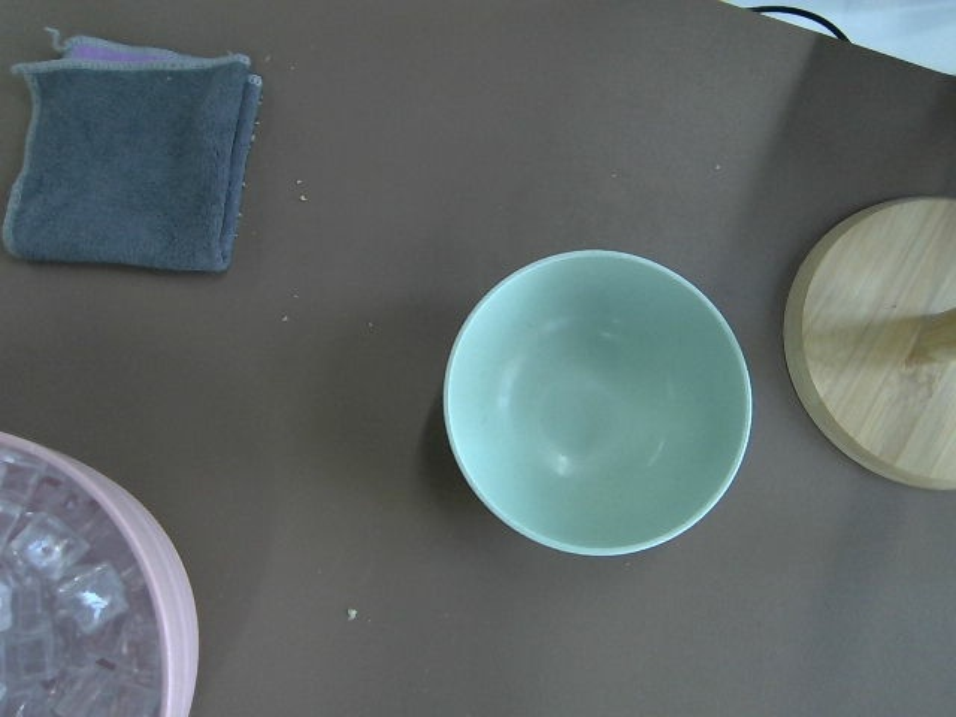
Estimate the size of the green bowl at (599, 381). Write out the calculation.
Real span ≈ 13.3 cm
Edges: (488, 293), (706, 511)
Apparent span = √((706 − 488)² + (511 − 293)²) = 308 px
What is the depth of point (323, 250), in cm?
37.8
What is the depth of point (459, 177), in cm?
38.1
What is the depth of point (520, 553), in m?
0.35
